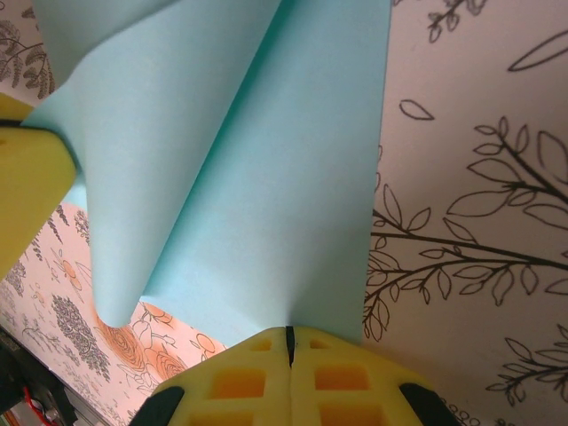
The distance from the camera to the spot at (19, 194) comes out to 0.076 m.
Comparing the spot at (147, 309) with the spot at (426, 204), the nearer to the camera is the spot at (426, 204).
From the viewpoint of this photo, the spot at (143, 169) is 0.076 m away.
